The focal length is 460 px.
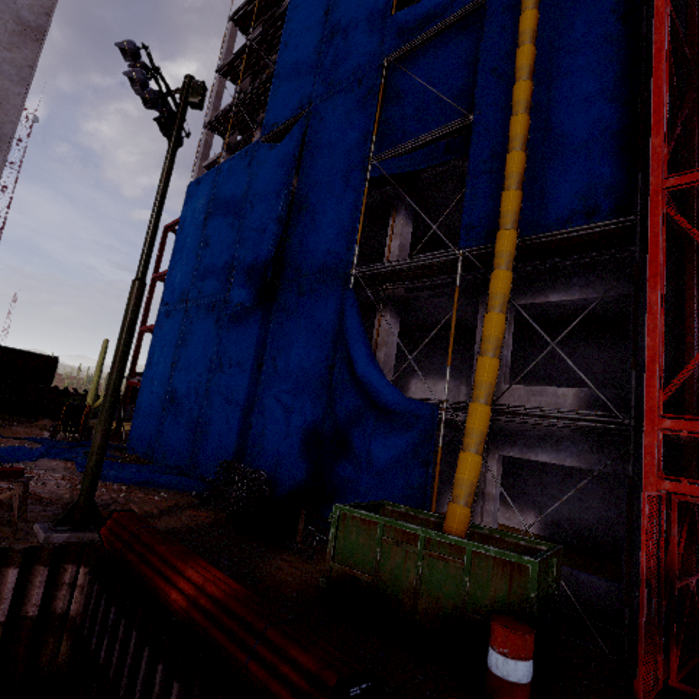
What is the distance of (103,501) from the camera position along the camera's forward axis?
1327 centimetres

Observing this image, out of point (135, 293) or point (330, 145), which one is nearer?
point (135, 293)

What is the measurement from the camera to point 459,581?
24.4ft

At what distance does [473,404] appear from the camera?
9.44 metres

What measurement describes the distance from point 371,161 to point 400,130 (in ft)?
4.58

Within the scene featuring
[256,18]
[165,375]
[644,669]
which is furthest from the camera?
[256,18]

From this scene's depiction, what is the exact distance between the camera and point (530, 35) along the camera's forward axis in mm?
11255

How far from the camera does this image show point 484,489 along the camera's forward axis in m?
12.1

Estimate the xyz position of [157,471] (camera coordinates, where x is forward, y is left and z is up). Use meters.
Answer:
(18.97, 7.91, -4.95)

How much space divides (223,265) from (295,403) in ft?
30.9

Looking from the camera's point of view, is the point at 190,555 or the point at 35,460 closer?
the point at 190,555

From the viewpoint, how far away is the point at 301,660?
197 inches

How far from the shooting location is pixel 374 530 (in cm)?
840

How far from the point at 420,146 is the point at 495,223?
15.5ft

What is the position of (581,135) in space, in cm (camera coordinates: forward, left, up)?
(1027, -514, 478)

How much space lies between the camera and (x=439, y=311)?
1625cm

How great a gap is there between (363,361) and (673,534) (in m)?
7.62

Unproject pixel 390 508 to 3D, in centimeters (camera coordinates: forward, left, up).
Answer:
(1014, -86, -342)

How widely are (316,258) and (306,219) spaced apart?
205 cm

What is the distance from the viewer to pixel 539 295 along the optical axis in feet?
40.1

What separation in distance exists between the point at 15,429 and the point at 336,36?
27.3 metres

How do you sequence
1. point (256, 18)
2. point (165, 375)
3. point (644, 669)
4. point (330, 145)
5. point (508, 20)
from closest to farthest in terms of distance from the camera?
point (644, 669) < point (508, 20) < point (330, 145) < point (165, 375) < point (256, 18)

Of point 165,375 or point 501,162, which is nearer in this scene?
point 501,162
